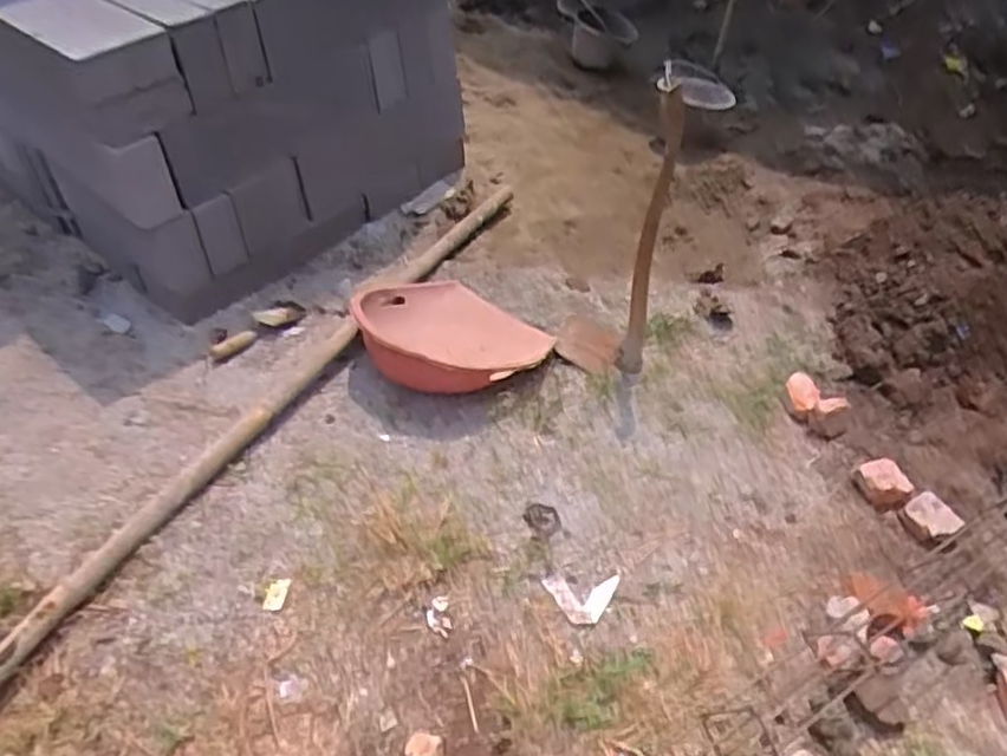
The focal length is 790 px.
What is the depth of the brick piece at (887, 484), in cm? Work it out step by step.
Endpoints: (864, 462), (900, 507)
True size ≈ 12.4 cm
Size in pixels = sqrt((900 - 864)^2 + (507 - 462)^2) = 58 px
Depth = focal length * true size / size in pixels = 790 * 12.4 / 58 = 168.9 cm
